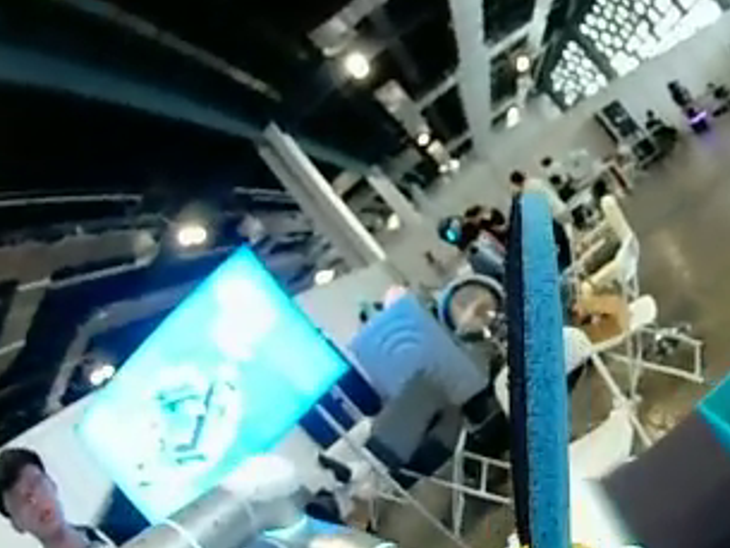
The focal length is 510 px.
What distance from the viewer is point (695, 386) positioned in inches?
82.32

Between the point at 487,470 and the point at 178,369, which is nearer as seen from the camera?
the point at 178,369

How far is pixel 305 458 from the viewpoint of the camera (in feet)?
14.498

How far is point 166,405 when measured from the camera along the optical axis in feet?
6.038

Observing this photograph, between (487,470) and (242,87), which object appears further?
(242,87)

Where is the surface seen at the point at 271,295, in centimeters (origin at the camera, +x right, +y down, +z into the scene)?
(-36.9, 7.2, 195.7)

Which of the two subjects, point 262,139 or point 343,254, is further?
point 343,254

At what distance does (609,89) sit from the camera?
653.4 centimetres

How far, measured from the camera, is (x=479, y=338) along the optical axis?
3.261 metres

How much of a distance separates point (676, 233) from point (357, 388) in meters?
3.461

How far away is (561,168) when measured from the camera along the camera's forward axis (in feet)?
22.785

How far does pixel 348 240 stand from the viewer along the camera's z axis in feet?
23.899

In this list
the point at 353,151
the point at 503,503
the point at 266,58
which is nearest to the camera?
the point at 503,503

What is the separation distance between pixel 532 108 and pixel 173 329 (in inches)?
277.07

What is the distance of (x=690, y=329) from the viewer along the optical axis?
8.580ft

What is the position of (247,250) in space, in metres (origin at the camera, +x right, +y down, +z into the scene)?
(-0.475, -0.105, 1.984)

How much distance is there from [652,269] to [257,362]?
3716 millimetres

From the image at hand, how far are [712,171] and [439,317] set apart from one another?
158.94 inches

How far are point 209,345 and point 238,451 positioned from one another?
40.6 centimetres

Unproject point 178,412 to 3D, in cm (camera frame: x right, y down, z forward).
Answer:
(-76.4, 48.3, 183.9)

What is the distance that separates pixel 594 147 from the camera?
22.389 feet

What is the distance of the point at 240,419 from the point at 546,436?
1.918 m

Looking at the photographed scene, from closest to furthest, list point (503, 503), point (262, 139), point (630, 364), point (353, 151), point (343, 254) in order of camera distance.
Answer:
1. point (630, 364)
2. point (503, 503)
3. point (262, 139)
4. point (343, 254)
5. point (353, 151)
